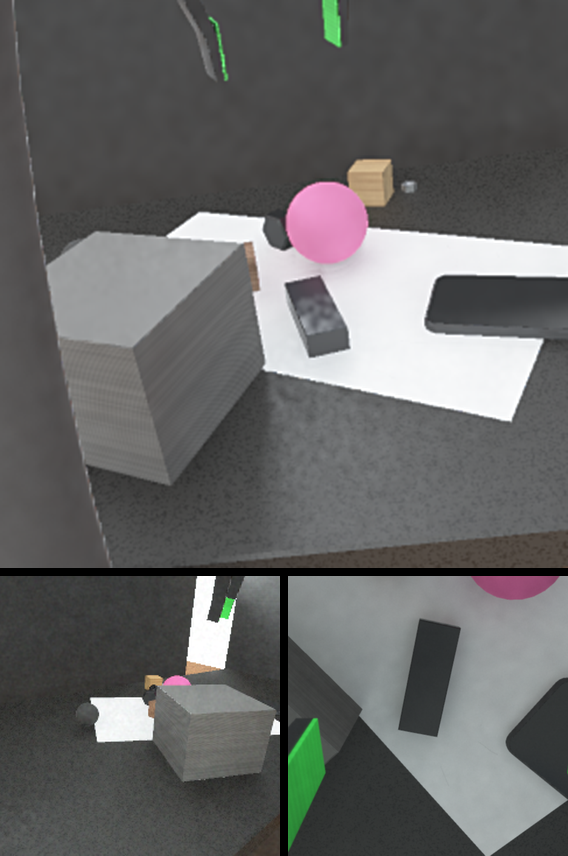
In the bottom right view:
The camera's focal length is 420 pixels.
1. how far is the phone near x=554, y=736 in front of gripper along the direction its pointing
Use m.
That'd be 0.170m.
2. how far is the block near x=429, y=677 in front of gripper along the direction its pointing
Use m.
That'd be 0.163m.
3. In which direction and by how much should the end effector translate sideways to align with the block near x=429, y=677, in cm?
1.2cm to the left or so.
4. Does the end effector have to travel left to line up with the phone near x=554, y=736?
no
